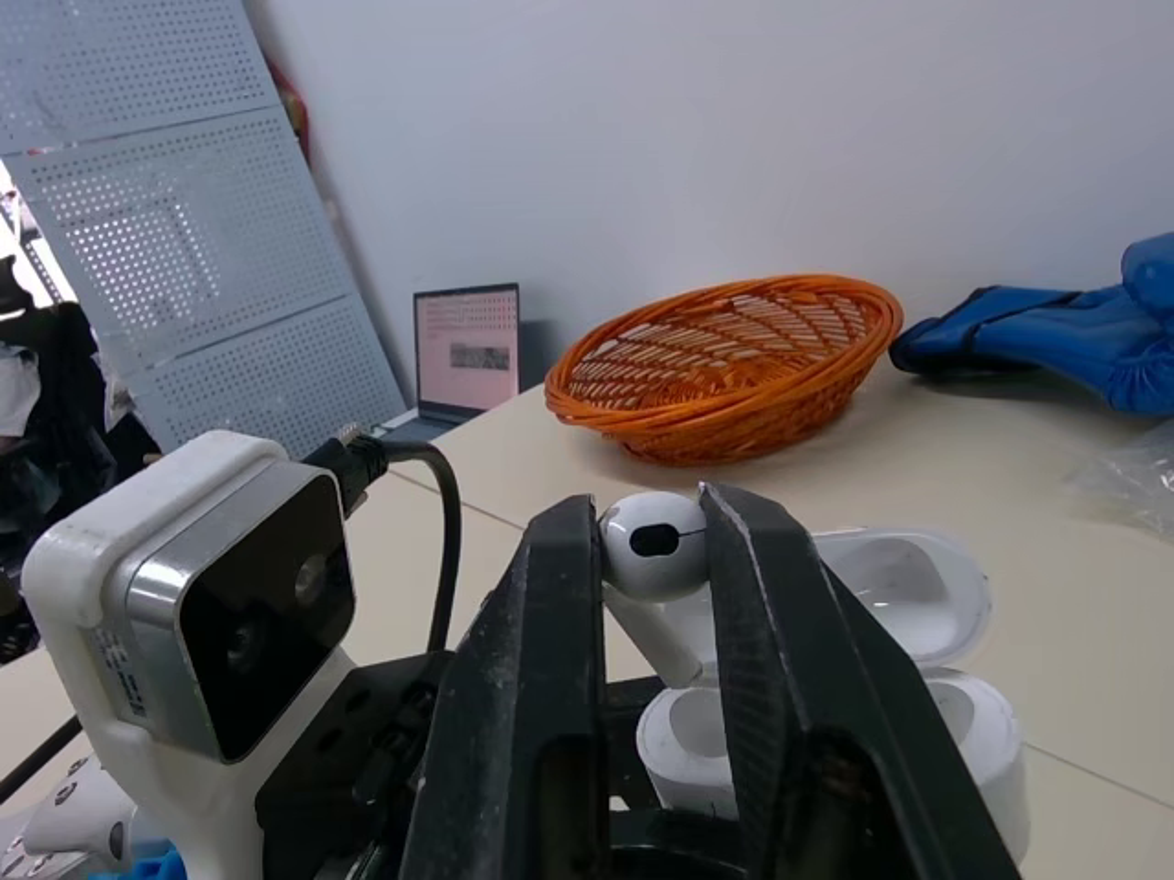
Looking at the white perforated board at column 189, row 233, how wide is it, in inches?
16.7 inches.
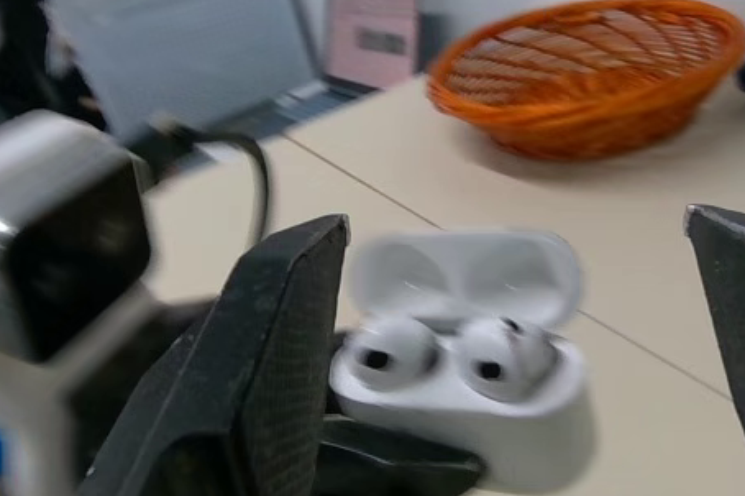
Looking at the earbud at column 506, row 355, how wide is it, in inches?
0.8 inches.
